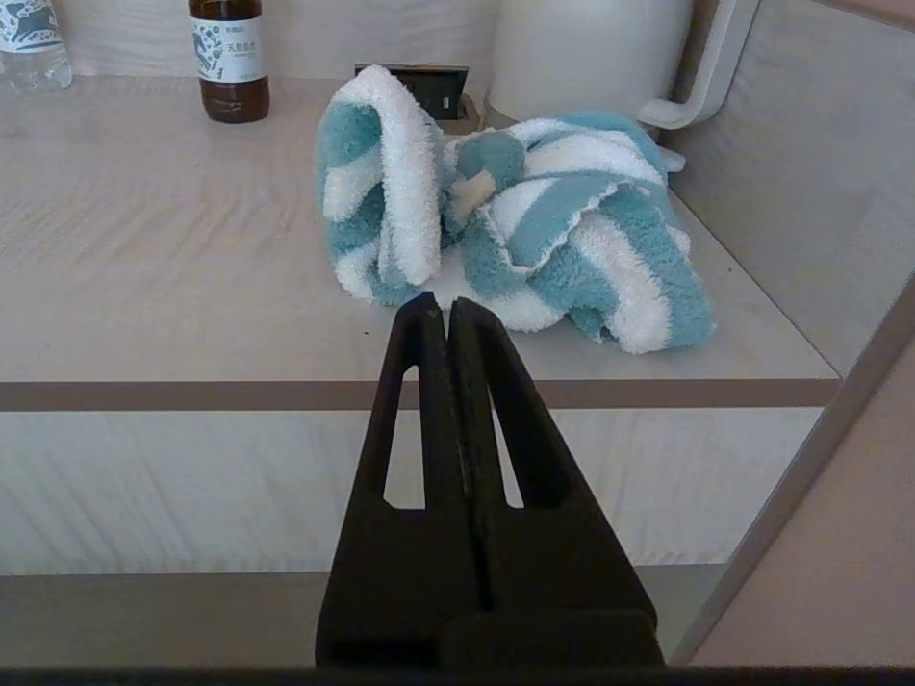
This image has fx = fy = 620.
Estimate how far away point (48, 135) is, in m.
0.561
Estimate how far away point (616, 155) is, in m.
0.346
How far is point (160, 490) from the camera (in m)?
0.354
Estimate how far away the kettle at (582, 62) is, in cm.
43.4
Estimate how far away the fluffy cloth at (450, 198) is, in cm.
33.5
